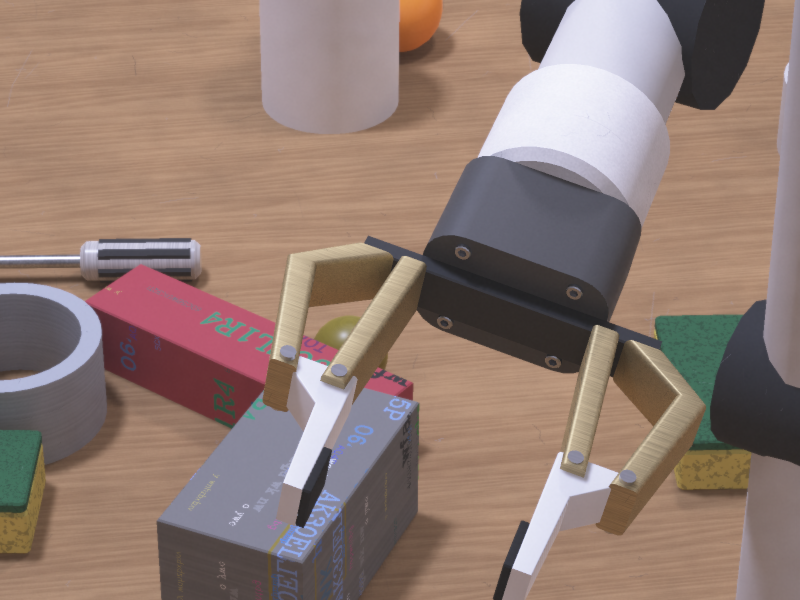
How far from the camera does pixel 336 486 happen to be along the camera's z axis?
111.2 cm

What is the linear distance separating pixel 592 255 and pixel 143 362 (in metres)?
0.595

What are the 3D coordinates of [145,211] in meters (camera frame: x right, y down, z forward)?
(-0.147, -0.051, 1.429)

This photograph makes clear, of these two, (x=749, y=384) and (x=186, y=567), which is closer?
(x=749, y=384)

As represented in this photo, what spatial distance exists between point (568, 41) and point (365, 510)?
1.297ft

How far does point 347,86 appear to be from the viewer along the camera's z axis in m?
1.487

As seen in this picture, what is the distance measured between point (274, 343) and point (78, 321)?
1.915 ft

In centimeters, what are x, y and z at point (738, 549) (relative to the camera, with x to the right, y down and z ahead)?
(16.1, 11.9, 118.3)

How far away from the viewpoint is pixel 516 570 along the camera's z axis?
646 millimetres

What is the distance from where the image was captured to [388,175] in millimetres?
1464

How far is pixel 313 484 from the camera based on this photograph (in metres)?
0.654

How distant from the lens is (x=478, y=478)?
1226mm

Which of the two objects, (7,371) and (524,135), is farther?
(7,371)

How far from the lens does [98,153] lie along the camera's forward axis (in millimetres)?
1483

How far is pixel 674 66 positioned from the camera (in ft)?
2.589

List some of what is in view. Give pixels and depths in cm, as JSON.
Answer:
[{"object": "box", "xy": [276, 557], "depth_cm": 107.4}]

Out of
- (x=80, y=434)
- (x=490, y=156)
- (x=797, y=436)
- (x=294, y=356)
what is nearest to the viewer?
(x=294, y=356)

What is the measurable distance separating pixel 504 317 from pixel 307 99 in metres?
0.790
